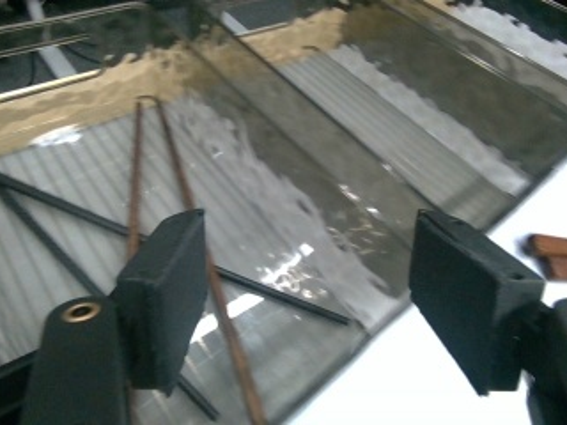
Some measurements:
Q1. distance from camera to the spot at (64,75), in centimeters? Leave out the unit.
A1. 26.3

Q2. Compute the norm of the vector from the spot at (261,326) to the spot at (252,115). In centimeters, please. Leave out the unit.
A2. 11.9

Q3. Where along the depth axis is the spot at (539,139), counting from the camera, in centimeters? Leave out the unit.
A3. 27.7

